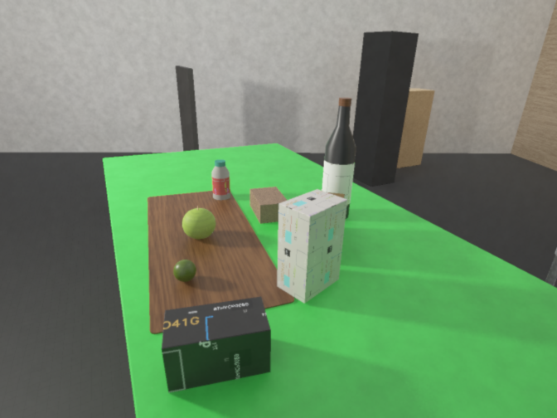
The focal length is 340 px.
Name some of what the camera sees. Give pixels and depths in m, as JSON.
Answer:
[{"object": "bottle", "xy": [220, 181], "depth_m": 0.969}, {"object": "box", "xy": [266, 203], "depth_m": 0.853}, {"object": "ball", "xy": [185, 270], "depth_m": 0.618}]

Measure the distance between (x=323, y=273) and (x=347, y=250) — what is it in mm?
169

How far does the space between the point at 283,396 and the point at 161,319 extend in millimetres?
232

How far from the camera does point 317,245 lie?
557 millimetres

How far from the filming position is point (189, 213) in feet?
2.497

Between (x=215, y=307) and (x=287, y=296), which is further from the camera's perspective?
(x=287, y=296)

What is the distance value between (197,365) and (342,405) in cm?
18.4

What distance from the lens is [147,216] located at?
0.885 meters

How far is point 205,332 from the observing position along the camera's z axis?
428mm

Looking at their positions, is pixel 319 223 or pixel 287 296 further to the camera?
pixel 287 296

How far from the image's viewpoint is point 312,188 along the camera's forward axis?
110.0cm

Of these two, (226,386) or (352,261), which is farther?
(352,261)

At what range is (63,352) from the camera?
1.327 m

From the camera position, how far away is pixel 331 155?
829mm

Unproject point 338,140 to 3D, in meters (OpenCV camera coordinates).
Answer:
(0.144, -0.163, 0.815)

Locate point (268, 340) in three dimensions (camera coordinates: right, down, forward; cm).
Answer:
(-1.2, 16.7, 43.8)

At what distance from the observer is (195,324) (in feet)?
1.441

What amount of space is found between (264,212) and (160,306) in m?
0.355
